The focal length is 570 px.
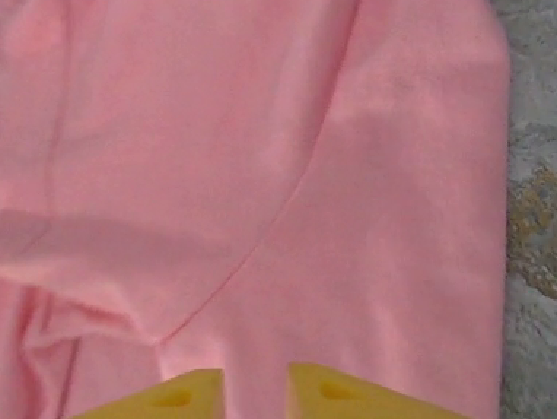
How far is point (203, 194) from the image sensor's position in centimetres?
17.1

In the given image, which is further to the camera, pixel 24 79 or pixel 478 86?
pixel 24 79

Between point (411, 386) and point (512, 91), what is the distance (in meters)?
0.080

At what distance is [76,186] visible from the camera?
0.611 ft

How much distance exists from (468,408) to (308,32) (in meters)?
0.106

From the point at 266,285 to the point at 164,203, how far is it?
1.63 inches

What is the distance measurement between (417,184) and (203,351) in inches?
2.96

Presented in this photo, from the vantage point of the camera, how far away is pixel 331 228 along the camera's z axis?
161 mm

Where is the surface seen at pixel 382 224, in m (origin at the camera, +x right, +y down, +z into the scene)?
(0.028, 0.004, 0.157)

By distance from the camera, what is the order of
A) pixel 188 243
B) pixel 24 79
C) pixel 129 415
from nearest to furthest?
pixel 129 415 < pixel 188 243 < pixel 24 79

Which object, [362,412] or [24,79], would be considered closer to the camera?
[362,412]

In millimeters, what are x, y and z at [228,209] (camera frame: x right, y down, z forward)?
(-15, 0, 167)

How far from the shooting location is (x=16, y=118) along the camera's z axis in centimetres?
20.6

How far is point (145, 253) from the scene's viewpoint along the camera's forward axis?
171mm

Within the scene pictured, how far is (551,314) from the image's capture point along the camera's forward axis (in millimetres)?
141

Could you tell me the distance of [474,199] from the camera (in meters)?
0.149

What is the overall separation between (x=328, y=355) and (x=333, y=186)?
46 mm

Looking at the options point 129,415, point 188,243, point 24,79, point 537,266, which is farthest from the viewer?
point 24,79

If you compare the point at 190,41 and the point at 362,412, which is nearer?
the point at 362,412

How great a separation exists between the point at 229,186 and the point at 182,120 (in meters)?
0.027

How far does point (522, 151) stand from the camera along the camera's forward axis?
14.6 cm

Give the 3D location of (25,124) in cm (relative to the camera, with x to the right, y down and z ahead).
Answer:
(-9.3, -3.1, 20.3)

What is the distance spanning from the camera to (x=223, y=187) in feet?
0.554
